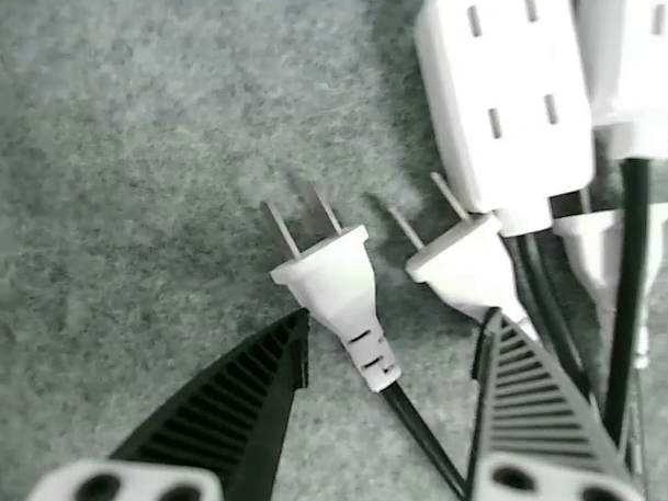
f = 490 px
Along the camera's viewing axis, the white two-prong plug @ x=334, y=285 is 0.10 m out.
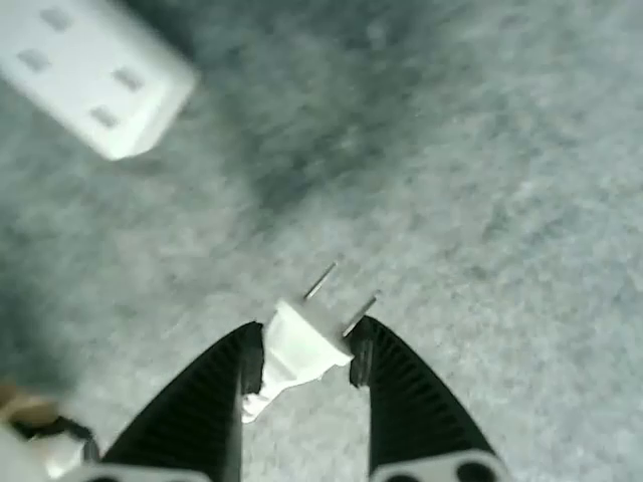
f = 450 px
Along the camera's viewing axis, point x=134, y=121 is 0.12 m out.
